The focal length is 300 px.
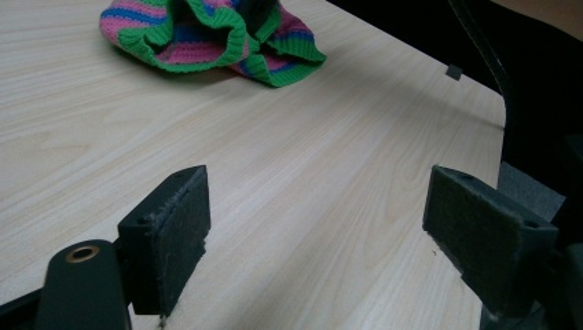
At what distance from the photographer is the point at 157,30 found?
235 millimetres

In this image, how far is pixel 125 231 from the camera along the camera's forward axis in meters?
0.063

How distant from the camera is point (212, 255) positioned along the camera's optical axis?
0.502 ft

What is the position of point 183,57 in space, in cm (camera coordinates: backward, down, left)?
(-24.1, -8.8, 8.8)

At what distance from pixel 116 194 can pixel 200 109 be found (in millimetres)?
91

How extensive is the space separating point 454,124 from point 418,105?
0.043 meters

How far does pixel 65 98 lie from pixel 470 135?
1.190ft

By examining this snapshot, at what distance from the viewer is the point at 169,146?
0.632 ft

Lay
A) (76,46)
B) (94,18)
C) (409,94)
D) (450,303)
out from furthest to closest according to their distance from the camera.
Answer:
1. (409,94)
2. (94,18)
3. (76,46)
4. (450,303)

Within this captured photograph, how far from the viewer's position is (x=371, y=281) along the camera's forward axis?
0.551 ft

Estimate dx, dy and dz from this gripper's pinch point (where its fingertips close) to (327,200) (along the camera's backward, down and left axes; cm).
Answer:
(-8.6, 1.6, -1.5)

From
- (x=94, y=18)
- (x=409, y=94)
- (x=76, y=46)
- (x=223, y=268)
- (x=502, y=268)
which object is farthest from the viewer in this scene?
(x=409, y=94)

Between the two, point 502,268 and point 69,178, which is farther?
point 69,178

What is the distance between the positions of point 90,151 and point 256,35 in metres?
0.165

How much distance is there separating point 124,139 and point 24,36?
130mm

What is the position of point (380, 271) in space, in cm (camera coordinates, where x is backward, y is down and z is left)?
(-17.4, 6.2, -5.2)

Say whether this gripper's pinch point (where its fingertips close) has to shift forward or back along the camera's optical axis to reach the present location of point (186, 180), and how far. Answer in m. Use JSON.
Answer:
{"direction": "back", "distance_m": 0.030}

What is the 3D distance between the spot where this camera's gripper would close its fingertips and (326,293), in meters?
0.074

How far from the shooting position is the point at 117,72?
0.226 m

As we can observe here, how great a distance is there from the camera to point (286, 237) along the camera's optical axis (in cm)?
17.2

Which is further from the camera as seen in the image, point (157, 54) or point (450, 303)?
point (157, 54)

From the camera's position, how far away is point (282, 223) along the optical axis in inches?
6.99

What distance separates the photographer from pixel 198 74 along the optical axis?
25.3 cm

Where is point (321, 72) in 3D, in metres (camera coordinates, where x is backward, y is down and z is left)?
(-0.321, -0.100, -0.032)

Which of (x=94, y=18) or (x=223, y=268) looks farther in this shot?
(x=94, y=18)

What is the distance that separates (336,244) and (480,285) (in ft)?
0.348

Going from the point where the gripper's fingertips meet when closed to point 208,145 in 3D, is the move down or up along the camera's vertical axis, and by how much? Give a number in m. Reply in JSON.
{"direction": "up", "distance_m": 0.021}
